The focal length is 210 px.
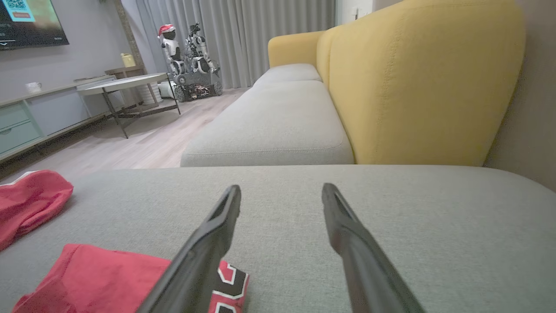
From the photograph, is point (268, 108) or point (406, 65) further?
point (268, 108)

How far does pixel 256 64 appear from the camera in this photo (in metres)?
3.517

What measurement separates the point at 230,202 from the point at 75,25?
3569 mm

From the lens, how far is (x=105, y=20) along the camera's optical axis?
2.646 meters

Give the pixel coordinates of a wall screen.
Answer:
[31,21]

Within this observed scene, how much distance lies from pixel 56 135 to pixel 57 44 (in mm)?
1035

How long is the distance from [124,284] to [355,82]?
28.38 inches

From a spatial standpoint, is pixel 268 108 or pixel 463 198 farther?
pixel 268 108

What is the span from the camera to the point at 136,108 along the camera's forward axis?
9.702ft

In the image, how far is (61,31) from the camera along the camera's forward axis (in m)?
2.075

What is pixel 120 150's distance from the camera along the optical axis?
171.0 cm

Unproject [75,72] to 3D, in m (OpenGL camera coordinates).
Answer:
(-2.270, 1.141, -2.293)

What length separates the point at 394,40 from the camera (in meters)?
0.445

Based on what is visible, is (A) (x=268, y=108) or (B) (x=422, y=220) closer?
(B) (x=422, y=220)

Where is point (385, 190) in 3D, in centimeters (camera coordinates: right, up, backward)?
(18.0, -2.7, -35.7)

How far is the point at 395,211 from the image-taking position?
310 mm

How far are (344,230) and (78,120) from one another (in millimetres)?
2857

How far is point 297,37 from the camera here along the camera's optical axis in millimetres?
2545
